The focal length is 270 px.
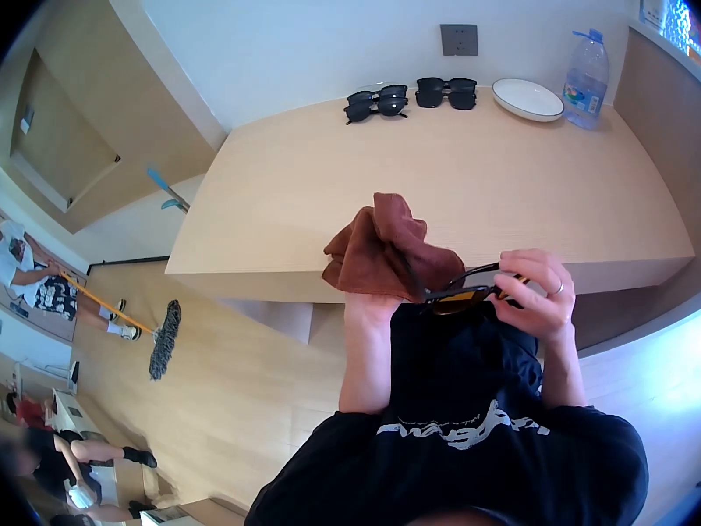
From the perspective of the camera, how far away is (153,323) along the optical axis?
1474mm

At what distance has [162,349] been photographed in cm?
128.3

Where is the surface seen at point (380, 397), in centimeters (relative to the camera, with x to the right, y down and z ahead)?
(3.9, 18.6, 33.8)

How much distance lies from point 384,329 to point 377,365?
2.10 inches

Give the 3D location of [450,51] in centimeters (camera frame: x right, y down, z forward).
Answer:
(21.6, -46.9, 42.9)

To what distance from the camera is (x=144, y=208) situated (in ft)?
3.710

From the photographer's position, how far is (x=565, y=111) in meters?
0.376

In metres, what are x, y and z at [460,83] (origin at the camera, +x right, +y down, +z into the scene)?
(0.247, -0.411, 0.478)

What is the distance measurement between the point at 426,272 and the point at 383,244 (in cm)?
5.9

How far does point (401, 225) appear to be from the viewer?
0.780ft

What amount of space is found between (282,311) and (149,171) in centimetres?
65.3

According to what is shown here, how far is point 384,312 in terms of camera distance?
0.286 meters

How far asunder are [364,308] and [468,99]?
507 millimetres

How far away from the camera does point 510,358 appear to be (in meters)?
0.407

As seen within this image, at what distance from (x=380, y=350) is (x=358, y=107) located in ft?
1.631

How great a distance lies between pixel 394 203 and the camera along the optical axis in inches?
9.36

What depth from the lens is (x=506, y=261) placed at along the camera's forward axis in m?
0.232
